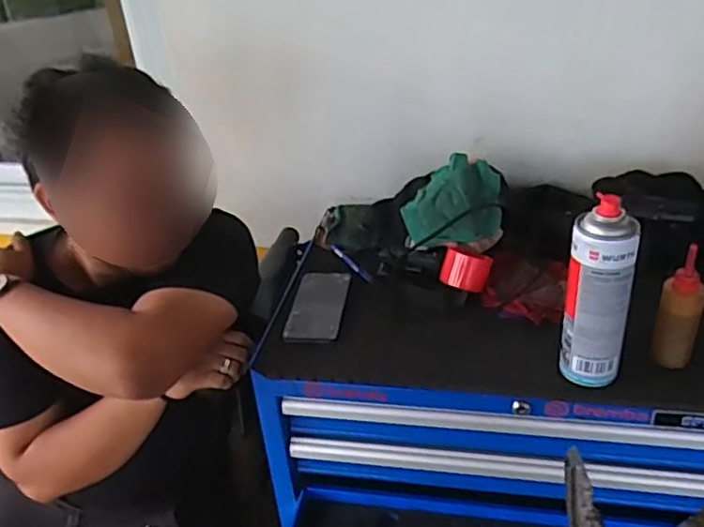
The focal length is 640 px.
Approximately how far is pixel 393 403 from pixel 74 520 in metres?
0.69

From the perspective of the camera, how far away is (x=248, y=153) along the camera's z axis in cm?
128.8

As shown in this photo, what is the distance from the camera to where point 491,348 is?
82.1cm

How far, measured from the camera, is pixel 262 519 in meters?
1.19

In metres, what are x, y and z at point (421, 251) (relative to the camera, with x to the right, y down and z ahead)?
(0.105, -0.018, 0.960)

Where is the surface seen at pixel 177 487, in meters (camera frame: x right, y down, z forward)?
(-0.302, 0.388, 1.106)

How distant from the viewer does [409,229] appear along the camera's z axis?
0.99 m

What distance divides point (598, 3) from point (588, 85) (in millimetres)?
135

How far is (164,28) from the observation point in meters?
1.21

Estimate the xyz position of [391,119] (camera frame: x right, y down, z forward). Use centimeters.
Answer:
(7.8, -28.2, 124.8)

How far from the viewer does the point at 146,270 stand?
85.3 cm

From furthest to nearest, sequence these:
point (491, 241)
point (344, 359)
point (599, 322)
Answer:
point (491, 241) → point (344, 359) → point (599, 322)

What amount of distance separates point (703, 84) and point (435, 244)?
0.53m

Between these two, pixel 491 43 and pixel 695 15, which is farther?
pixel 491 43

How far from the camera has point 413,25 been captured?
1183 millimetres

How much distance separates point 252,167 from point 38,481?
686 mm

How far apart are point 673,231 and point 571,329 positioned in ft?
0.98

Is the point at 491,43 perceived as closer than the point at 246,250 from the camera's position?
No

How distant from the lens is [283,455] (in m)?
0.88

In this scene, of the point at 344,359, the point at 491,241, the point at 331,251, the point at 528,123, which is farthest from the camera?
the point at 528,123

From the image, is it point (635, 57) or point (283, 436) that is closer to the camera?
point (283, 436)

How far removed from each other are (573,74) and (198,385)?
0.82 meters

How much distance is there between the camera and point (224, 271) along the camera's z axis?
986 mm
